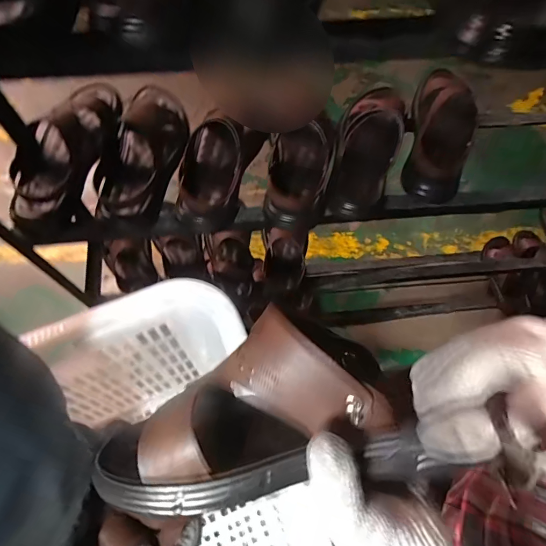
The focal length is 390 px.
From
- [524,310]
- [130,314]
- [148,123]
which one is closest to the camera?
[130,314]

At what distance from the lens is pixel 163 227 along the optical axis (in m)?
0.611

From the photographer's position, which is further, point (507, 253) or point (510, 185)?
point (510, 185)

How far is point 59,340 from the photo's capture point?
0.550 m

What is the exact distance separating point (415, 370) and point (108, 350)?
513mm

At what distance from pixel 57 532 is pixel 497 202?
88.8 centimetres

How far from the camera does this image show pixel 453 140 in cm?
70.7

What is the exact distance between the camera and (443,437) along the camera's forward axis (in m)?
0.205

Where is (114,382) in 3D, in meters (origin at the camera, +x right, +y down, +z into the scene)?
(-0.310, 0.215, 0.755)

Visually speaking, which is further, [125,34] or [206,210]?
[206,210]

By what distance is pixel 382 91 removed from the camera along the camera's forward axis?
2.288ft

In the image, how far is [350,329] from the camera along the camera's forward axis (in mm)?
1255

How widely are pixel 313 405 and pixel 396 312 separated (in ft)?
3.578

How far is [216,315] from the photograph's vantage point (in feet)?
1.915

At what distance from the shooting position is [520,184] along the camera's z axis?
72.03 inches

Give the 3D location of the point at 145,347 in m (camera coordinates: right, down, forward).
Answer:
(-0.220, 0.130, 0.668)

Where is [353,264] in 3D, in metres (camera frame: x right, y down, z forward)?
(0.279, -0.031, 1.332)

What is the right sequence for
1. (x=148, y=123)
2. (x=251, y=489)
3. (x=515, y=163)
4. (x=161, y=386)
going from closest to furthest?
(x=251, y=489) < (x=148, y=123) < (x=161, y=386) < (x=515, y=163)

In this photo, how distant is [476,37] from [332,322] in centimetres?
102.3

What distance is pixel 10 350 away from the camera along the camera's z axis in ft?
1.451

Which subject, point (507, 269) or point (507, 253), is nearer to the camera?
point (507, 269)

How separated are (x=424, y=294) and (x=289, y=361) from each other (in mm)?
1205

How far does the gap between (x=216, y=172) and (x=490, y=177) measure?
5.371 ft
